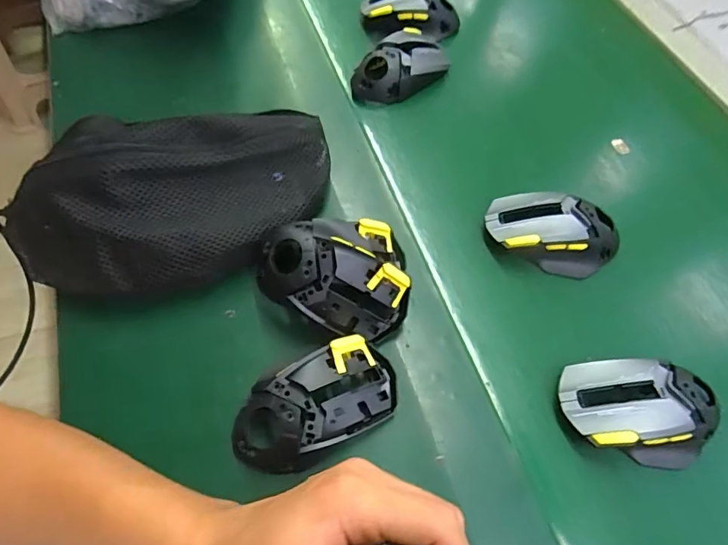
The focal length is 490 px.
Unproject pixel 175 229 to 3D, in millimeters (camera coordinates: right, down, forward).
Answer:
(-146, -33, 374)

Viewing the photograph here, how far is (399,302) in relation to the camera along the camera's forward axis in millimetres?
370

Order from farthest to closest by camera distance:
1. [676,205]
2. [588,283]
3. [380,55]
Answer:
[588,283], [676,205], [380,55]

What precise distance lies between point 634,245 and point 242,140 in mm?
1001

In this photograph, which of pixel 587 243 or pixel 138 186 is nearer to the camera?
pixel 138 186

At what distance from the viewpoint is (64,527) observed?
0.865ft

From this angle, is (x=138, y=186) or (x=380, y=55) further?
(x=380, y=55)

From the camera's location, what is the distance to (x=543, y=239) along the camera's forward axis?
0.408m

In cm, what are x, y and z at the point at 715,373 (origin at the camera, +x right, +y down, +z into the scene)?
(78.4, 22.6, 110.2)

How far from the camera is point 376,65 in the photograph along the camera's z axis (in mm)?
527

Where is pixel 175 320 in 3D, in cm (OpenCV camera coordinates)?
(-14.8, 3.8, 38.0)

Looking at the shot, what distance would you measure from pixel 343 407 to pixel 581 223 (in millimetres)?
256

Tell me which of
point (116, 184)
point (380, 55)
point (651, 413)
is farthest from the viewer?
point (380, 55)

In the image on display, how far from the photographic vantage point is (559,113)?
0.958 m

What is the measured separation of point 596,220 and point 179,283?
0.348 meters

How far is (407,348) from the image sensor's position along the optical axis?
380mm

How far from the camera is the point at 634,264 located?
1134 mm

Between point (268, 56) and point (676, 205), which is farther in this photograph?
point (676, 205)

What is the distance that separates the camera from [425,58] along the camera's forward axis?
517 mm

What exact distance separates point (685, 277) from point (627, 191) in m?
0.244

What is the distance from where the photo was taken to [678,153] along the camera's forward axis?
94.1cm

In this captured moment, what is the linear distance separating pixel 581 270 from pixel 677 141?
0.686 meters

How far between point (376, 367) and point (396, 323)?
39 mm
